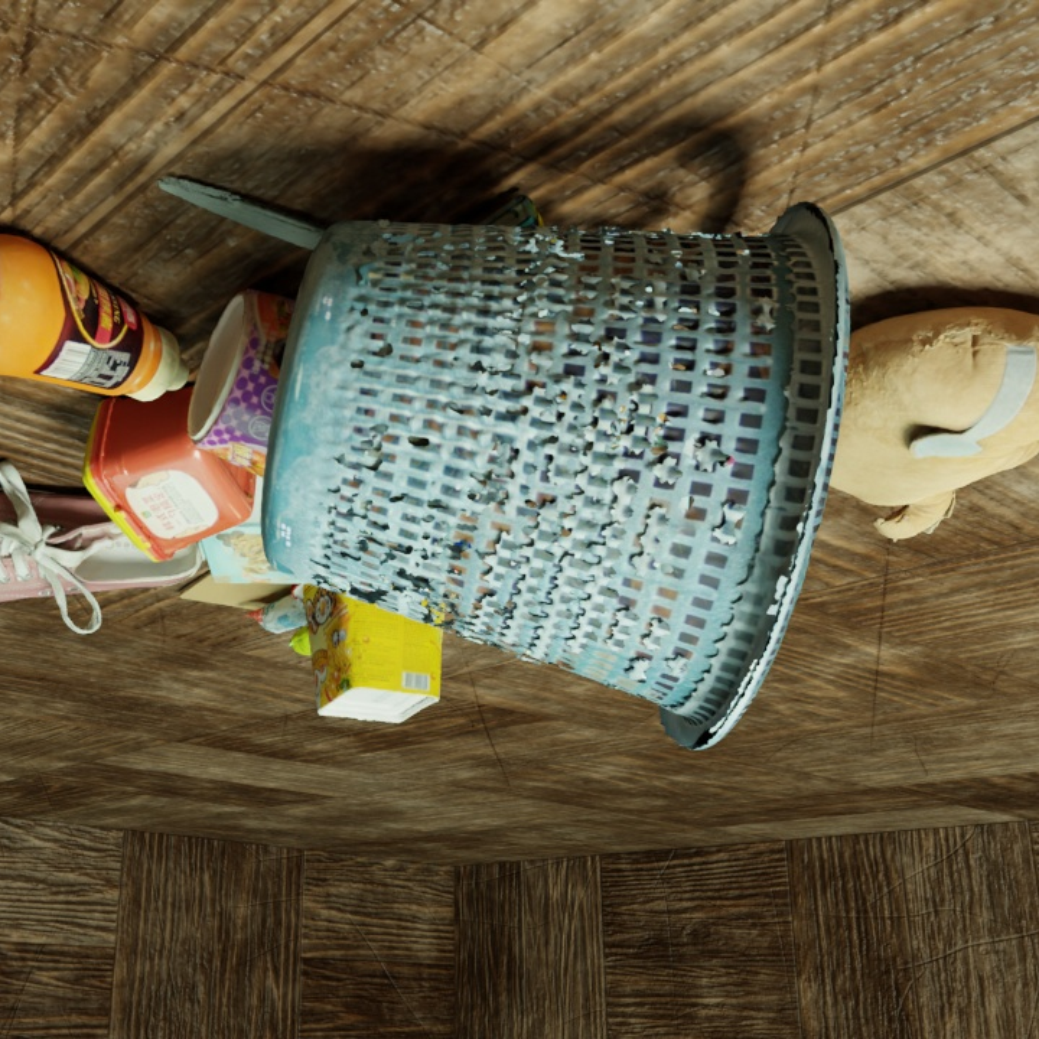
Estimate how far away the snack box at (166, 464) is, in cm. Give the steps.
Endpoints: (107, 398), (209, 536)
True span ≈ 10.3 cm
Span in pixels = √((209 - 107)² + (536 - 398)²) = 172 px
Focal length ≈ 1320 px
Distance from the camera = focal length · true span / span in pixels = 1320 · 10.3 / 172 = 79.0 cm
